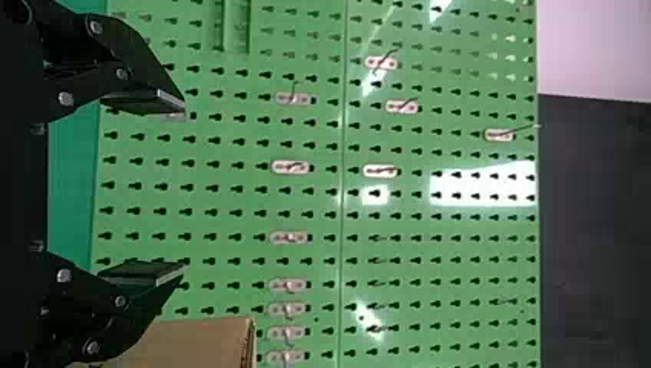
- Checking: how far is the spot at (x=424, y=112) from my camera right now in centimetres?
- The distance from the camera to the spot at (x=424, y=112) is 84.6 cm.
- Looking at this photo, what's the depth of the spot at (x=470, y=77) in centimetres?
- The spot at (x=470, y=77) appears at a camera distance of 87.4 cm.
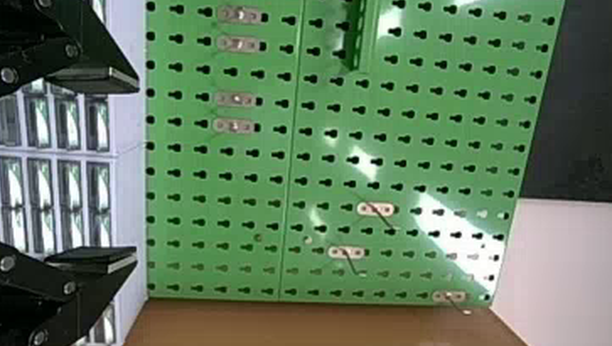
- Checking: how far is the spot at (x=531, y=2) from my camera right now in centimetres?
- The distance from the camera to the spot at (x=531, y=2) is 75.8 cm.
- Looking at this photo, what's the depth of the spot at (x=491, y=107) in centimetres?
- The spot at (x=491, y=107) appears at a camera distance of 80.3 cm.
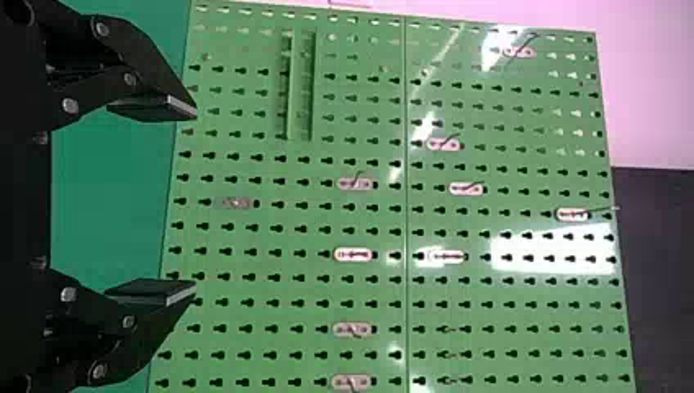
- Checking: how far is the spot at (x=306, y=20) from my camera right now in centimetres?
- The distance from the camera to the spot at (x=306, y=20) is 91.0 cm.
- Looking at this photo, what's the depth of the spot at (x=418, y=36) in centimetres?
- The spot at (x=418, y=36) appears at a camera distance of 92.7 cm.
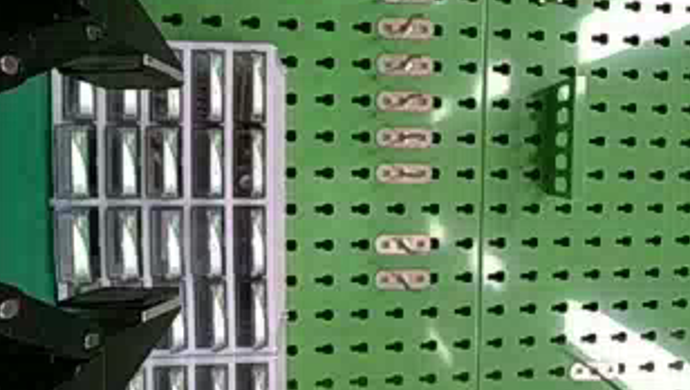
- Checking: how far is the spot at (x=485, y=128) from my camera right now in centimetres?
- The distance from the camera to the spot at (x=485, y=128) is 73.8 cm.
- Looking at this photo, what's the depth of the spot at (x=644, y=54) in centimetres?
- The spot at (x=644, y=54) appears at a camera distance of 73.8 cm.
